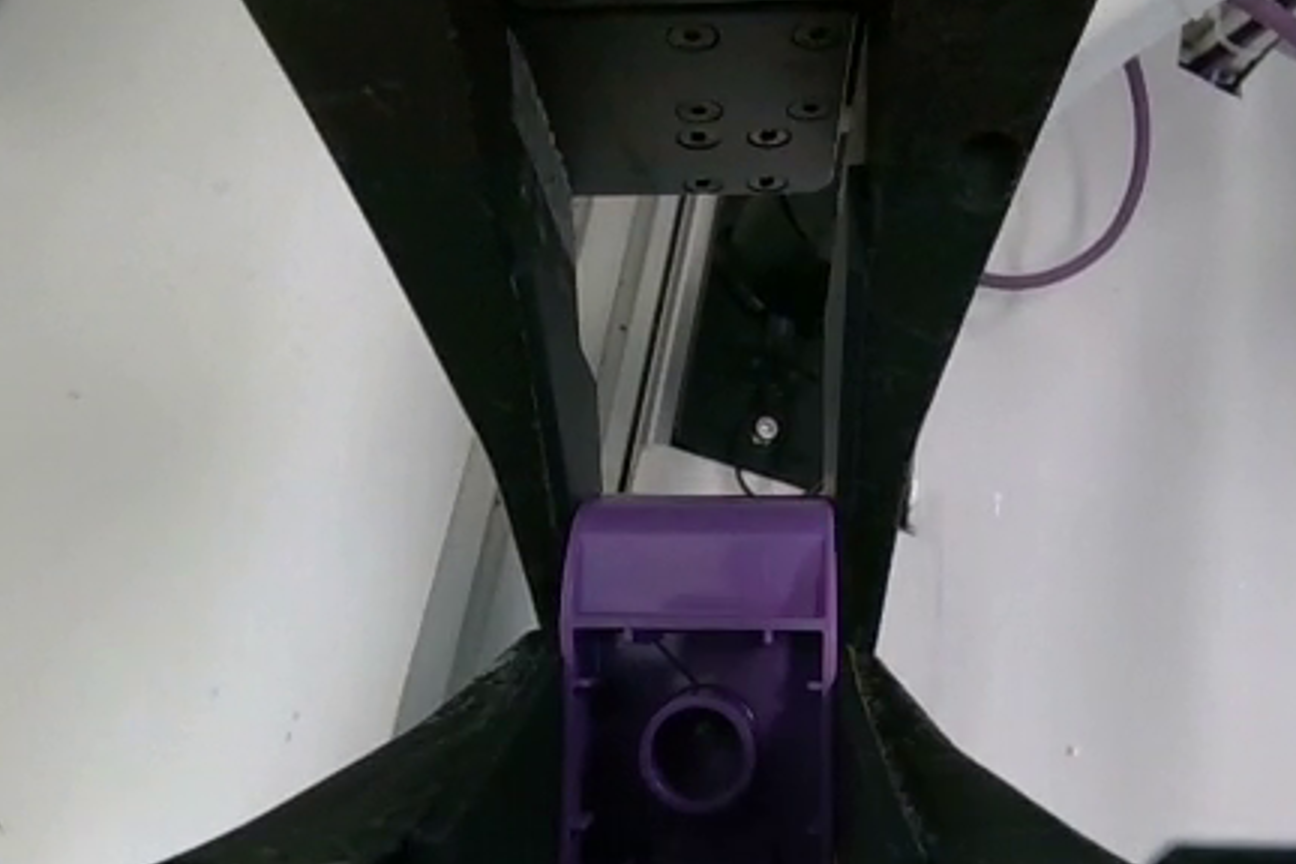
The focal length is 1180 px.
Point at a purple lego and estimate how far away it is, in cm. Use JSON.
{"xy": [697, 610], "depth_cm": 14.1}
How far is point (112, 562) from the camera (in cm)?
39.9
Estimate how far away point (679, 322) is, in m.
0.514
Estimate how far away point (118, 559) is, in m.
0.400
